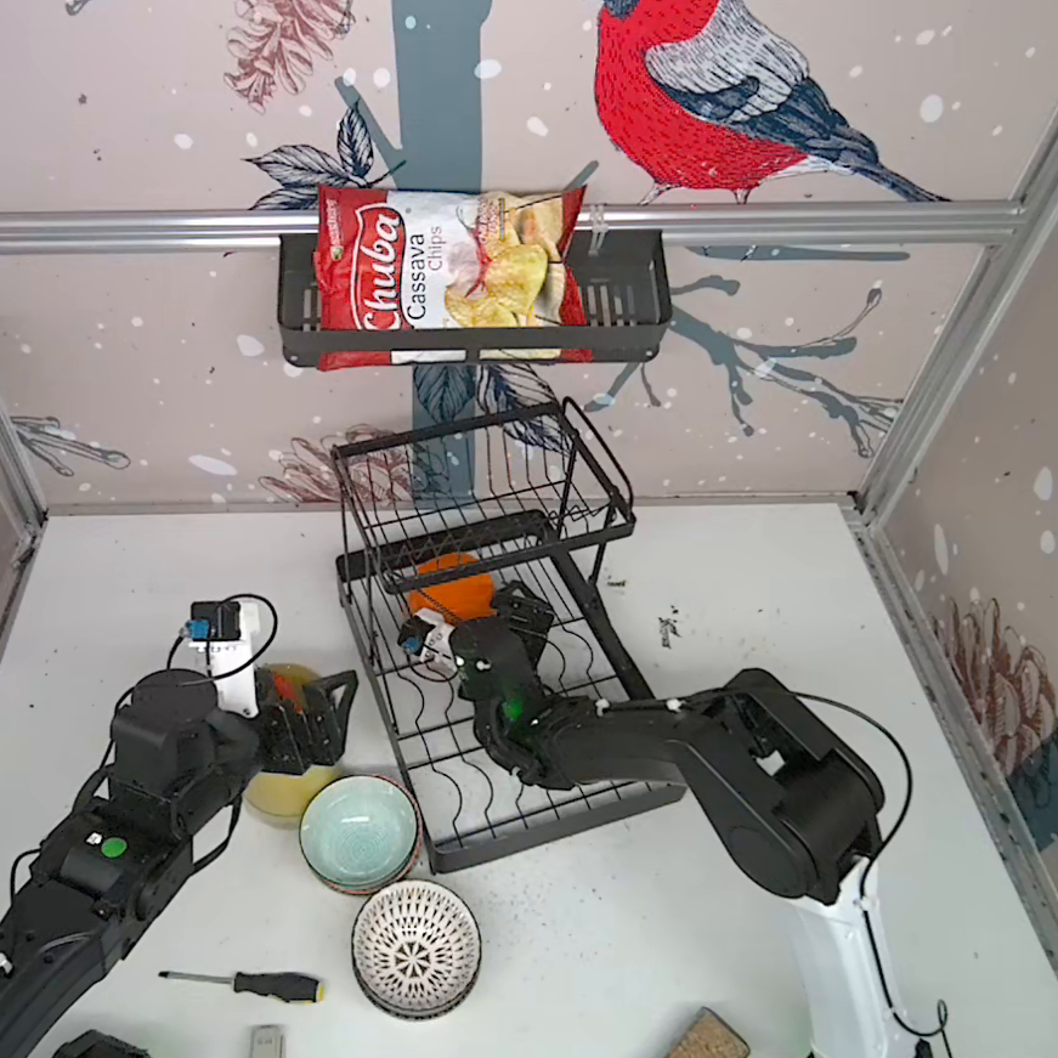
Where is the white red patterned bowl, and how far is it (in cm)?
(409, 938), 81.7 cm
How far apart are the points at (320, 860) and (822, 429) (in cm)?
86.9
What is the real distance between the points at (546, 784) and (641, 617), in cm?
40.1
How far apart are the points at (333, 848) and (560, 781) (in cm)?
24.6
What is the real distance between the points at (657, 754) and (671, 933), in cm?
36.8
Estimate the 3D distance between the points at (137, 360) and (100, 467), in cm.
19.5
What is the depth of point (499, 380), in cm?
114.1
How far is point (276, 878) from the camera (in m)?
0.896
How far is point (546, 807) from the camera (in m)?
0.920
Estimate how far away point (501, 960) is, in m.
0.849
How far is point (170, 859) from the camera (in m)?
0.576
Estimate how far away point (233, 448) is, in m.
1.210
